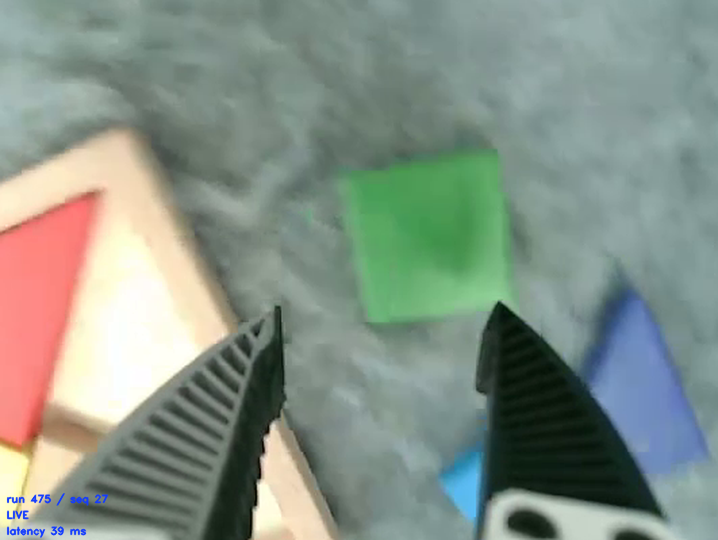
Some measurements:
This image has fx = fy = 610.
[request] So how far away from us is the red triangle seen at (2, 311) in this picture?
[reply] 144mm
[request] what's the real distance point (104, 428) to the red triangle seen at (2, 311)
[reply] 39mm
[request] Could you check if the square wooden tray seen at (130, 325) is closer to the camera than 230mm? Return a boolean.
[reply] true
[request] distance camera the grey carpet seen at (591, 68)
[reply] 136mm
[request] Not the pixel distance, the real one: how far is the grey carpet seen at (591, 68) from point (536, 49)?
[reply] 13mm
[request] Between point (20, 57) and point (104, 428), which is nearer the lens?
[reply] point (20, 57)
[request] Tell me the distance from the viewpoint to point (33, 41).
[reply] 135mm
